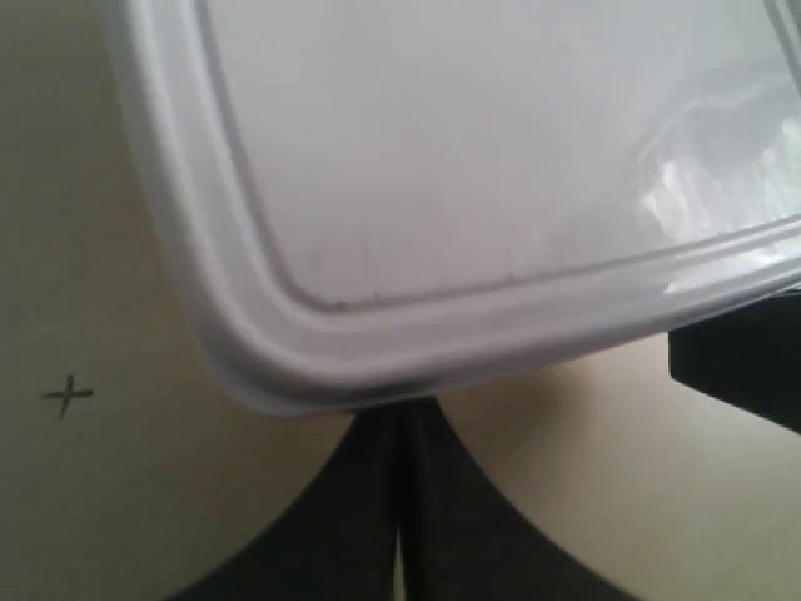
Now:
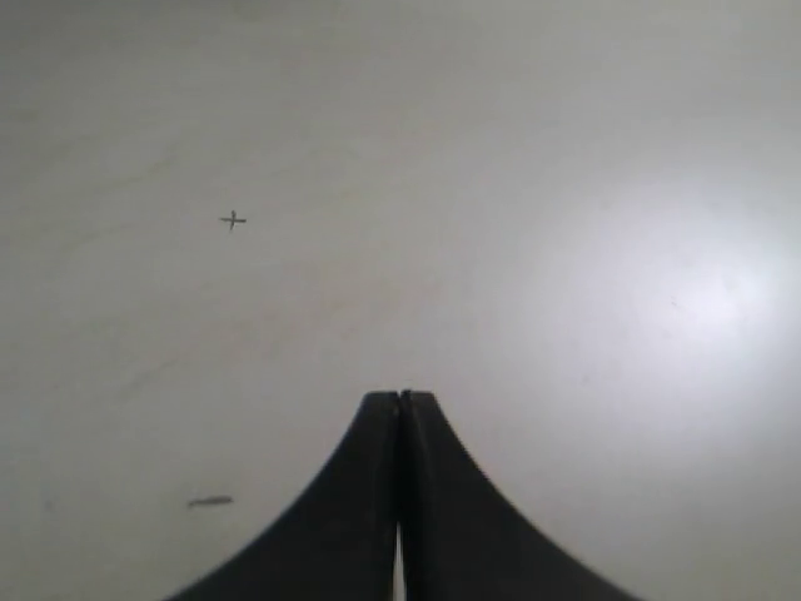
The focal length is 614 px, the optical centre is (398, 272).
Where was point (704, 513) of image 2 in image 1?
out of view
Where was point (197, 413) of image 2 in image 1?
out of view
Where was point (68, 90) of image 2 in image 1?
out of view
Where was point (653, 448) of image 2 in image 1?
out of view
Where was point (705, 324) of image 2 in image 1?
out of view
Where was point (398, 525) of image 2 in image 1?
on the gripper
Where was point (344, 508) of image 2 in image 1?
on the gripper
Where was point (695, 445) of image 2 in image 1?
out of view
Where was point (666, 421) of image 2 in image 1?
out of view
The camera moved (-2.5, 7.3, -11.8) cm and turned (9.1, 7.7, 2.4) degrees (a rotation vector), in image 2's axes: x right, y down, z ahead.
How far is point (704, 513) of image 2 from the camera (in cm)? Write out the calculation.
Match in image 1: out of view, so can't triangulate
Estimated depth ~ 30.1 cm
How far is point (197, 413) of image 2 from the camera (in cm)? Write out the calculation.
Match in image 1: out of view, so can't triangulate
Estimated depth ~ 21.0 cm
